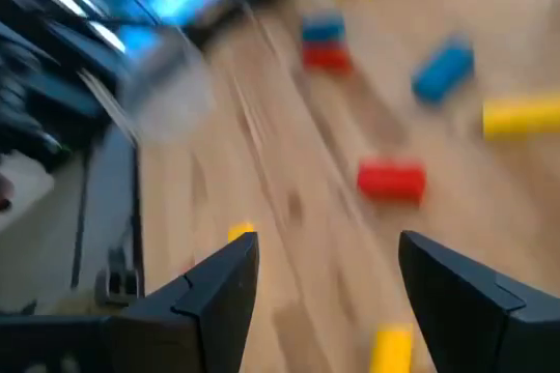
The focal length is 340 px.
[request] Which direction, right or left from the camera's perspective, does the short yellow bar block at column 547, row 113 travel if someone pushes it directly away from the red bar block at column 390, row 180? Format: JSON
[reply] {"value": "right"}
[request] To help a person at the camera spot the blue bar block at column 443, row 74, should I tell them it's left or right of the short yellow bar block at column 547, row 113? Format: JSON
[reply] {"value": "left"}
